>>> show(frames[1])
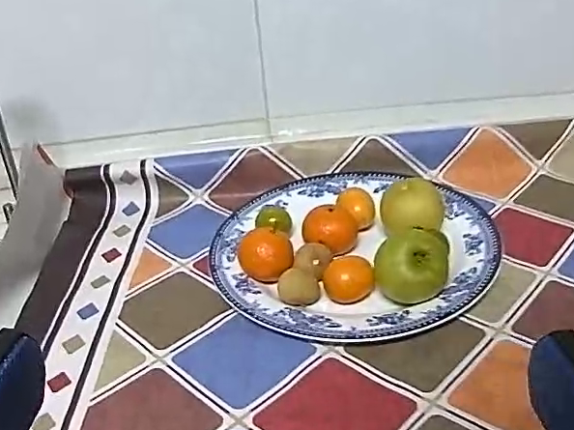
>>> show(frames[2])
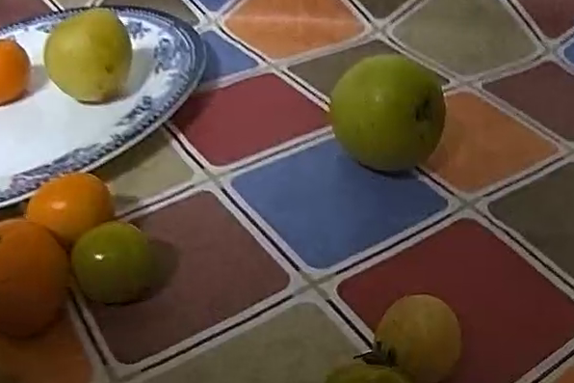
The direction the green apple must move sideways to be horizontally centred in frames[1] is left.
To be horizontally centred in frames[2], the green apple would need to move left.
